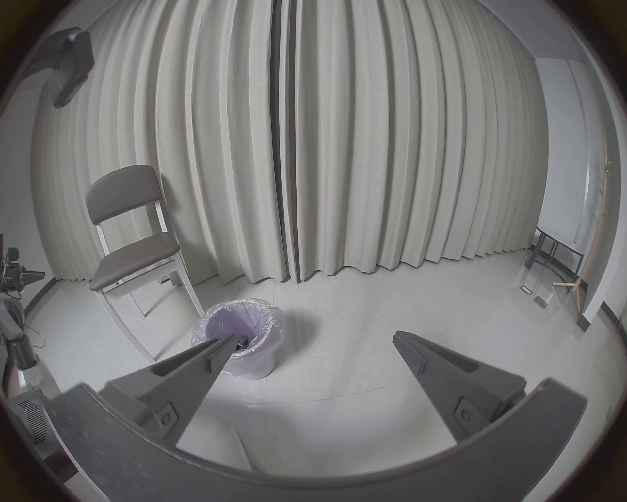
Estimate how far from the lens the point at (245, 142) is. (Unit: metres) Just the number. 0.708
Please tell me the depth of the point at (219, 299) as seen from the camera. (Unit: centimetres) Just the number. 90.1
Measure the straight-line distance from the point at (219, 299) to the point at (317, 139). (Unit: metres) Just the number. 1.027
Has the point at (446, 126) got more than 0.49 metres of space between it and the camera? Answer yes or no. Yes.
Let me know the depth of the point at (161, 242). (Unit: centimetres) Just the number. 56.3
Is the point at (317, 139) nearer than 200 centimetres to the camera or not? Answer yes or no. Yes.
